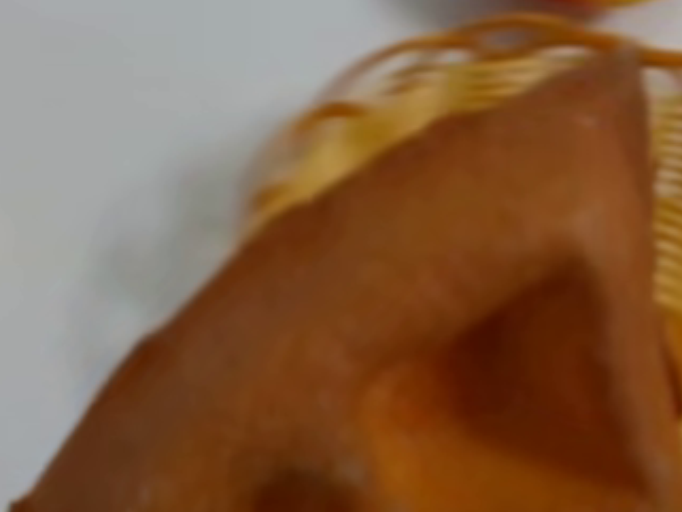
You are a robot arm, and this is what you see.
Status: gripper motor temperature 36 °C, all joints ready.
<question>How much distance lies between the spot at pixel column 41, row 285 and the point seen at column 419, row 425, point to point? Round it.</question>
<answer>Roughly 8 in</answer>
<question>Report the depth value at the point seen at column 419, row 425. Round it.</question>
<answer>Roughly 4 in</answer>
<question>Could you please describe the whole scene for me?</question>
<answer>A large, blurry orange-brown object with an angular outline and a darker hollow-looking area fills much of the view. Behind it is a yellowish woven basket with a looped rim, resting on a plain pale grey surface. A bit of something red and yellow is just visible at the top edge.</answer>
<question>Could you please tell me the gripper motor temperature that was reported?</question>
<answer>The reported gripper motor temperature is 36 °C.</answer>
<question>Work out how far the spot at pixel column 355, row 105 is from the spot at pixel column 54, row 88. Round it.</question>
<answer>Roughly 3 in</answer>
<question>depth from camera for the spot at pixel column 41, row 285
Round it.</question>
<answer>Roughly 12 in</answer>
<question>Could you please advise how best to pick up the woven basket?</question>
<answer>Gently, by its rim, keeping it level.</answer>
